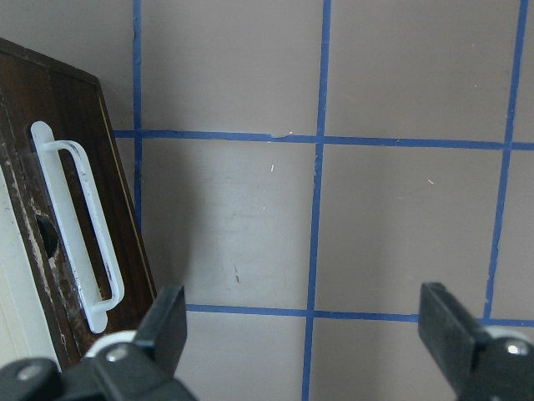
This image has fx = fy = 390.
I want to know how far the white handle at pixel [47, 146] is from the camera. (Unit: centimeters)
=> ~34.7 cm.
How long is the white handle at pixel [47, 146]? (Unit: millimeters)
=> ~163 mm.
